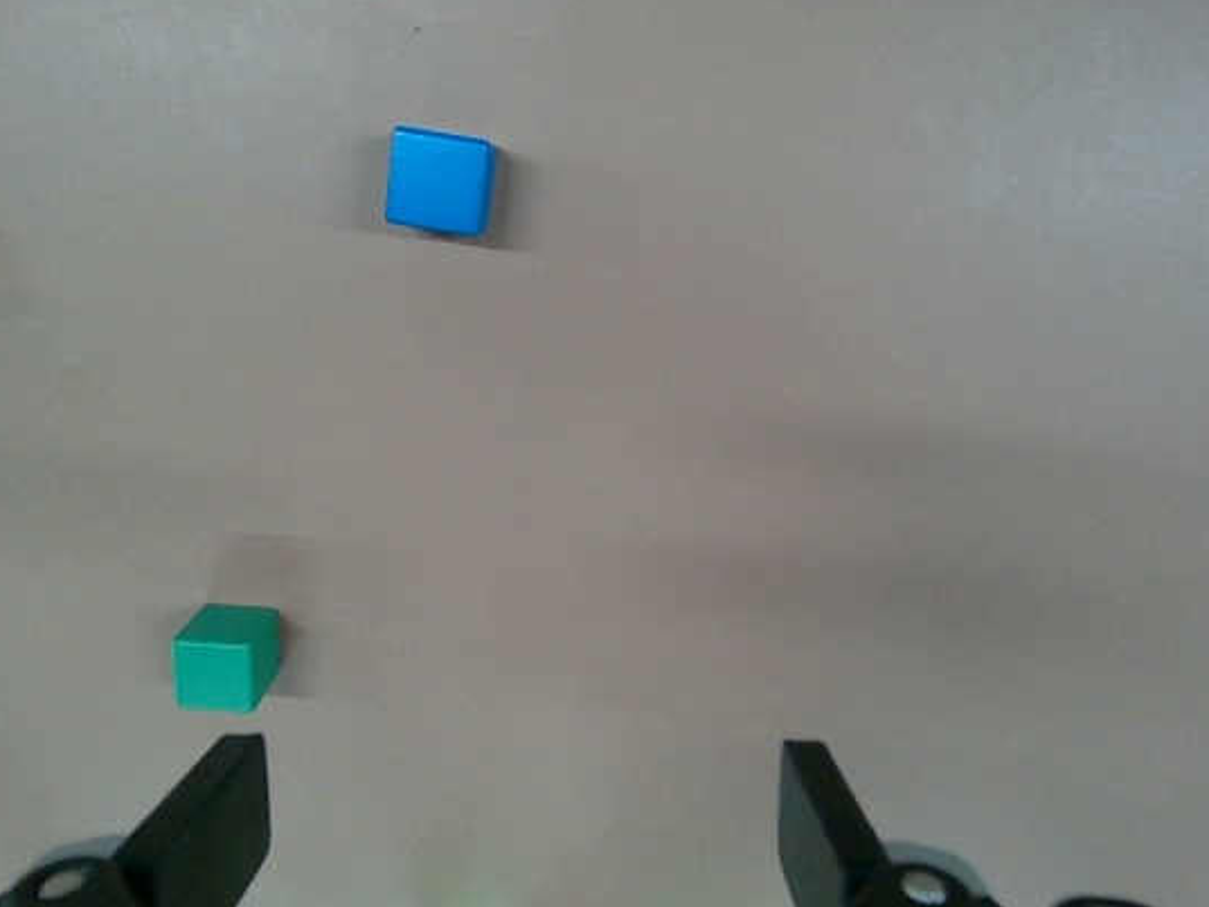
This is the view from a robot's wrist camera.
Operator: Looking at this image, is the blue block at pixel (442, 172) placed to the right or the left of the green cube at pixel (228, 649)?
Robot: Right
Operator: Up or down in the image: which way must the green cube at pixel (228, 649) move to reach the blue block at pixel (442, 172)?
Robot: Up
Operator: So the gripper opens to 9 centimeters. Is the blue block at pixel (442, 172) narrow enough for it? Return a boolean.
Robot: True
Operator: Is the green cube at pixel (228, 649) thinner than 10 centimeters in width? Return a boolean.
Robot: True
